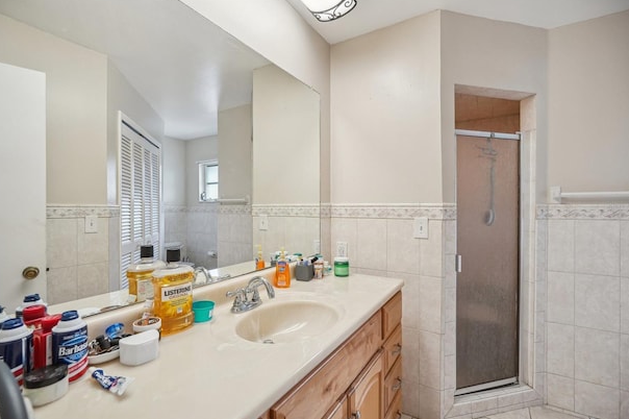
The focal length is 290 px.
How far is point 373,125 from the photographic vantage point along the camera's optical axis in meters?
1.78

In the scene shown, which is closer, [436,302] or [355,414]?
[355,414]

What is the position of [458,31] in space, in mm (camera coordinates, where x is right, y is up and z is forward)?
(813, 1003, 1631)

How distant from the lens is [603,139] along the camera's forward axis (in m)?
1.67

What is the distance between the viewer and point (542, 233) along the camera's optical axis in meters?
1.79

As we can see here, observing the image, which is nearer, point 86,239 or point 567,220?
point 86,239

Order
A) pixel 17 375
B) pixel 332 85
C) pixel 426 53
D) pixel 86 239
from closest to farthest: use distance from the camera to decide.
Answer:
pixel 17 375 < pixel 86 239 < pixel 426 53 < pixel 332 85

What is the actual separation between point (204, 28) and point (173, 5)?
14cm

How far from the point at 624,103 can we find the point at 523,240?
36.0 inches

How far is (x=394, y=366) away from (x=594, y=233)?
1382 mm

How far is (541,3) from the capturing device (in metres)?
1.55

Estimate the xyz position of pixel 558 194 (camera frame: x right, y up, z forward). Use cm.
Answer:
(144, 9, 173)

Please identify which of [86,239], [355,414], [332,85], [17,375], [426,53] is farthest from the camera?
[332,85]

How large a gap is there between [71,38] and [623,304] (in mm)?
2690

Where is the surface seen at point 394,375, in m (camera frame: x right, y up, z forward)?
(0.39, -0.81, 1.43)

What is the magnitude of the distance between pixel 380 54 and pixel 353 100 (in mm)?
303

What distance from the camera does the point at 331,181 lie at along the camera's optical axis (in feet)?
6.35

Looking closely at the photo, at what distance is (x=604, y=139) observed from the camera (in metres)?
1.66

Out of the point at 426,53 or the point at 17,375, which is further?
the point at 426,53

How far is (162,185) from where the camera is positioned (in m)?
1.02

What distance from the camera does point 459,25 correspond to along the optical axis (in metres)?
1.63

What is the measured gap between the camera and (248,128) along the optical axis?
54.4 inches

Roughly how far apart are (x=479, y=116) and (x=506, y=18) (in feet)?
4.43
